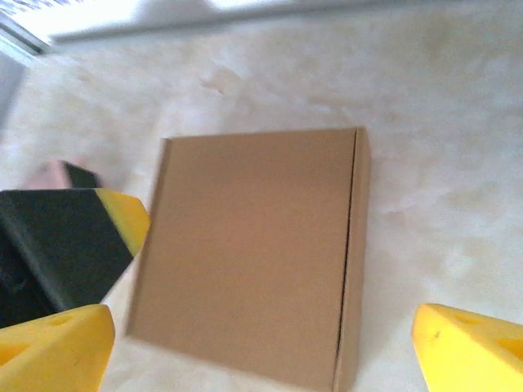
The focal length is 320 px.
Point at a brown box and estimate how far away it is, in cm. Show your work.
Location: (249, 285)
Edge pixels: (240, 369), (258, 134)
Size in pixels = sqrt((258 - 240)**2 + (369 - 134)**2) = 236 px
Physical size ~ 14.8 cm
Distance = focal length * physical size / size in pixels = 320 * 14.8 / 236 = 20.1 cm
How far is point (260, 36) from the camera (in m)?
0.313
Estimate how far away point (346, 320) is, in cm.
17.0
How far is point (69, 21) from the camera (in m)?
0.445
